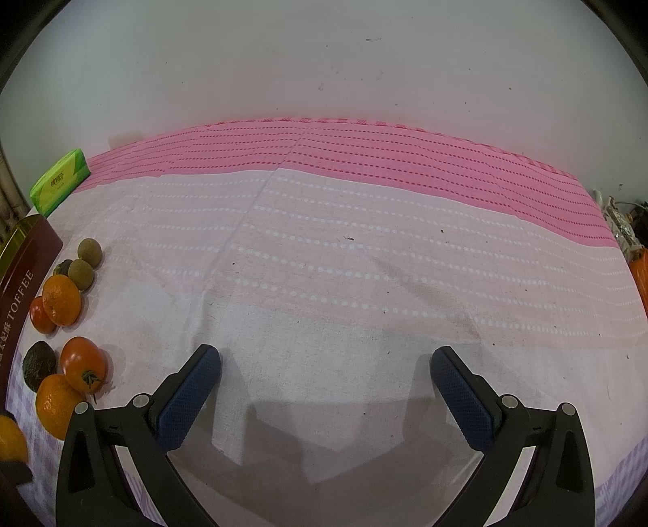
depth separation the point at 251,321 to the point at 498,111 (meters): 0.10
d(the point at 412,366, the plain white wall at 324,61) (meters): 0.33
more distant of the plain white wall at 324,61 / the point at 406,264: plain white wall at 324,61
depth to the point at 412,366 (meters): 0.11
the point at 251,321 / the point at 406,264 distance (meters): 0.09
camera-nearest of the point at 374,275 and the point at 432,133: point at 374,275
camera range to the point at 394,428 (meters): 0.09
